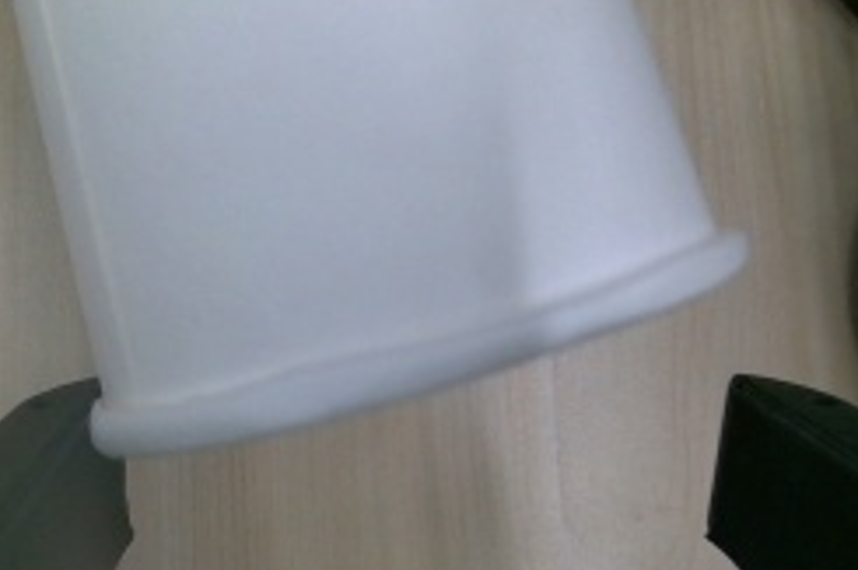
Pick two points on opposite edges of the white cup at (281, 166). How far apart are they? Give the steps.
Real size ≈ 5.9 cm
Edges: (66, 206), (662, 97)
Size in pixels = √((662 - 66)² + (206 - 97)²) = 606 px
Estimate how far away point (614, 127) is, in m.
0.070
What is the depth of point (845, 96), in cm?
18.2
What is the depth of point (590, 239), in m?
0.067
